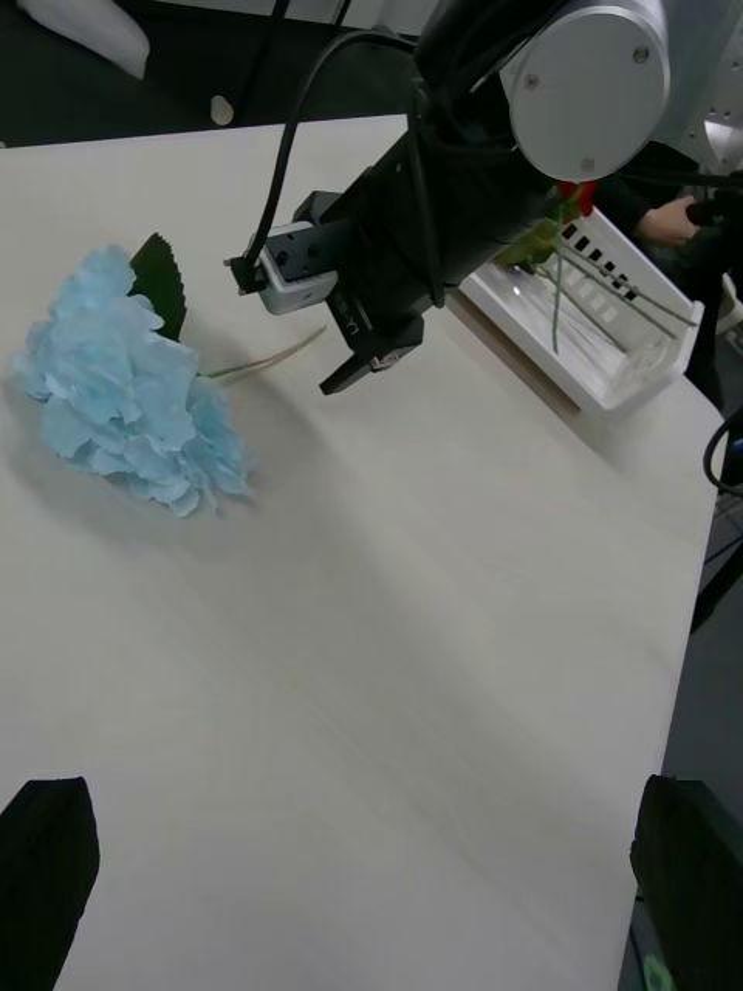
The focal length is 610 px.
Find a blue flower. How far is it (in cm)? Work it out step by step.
Pixel: (104, 380)
Edge pixels: (53, 304), (195, 505)
Size in the image = √((195 - 53)² + (505 - 304)²) = 246 px
True size ≈ 14.2 cm
Depth = focal length × true size / size in the image = 610 × 14.2 / 246 = 35.2 cm
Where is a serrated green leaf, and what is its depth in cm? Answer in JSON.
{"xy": [155, 270], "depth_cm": 37.5}
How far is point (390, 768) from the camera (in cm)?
37.0
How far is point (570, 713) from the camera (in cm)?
47.1
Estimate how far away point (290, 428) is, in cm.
47.5
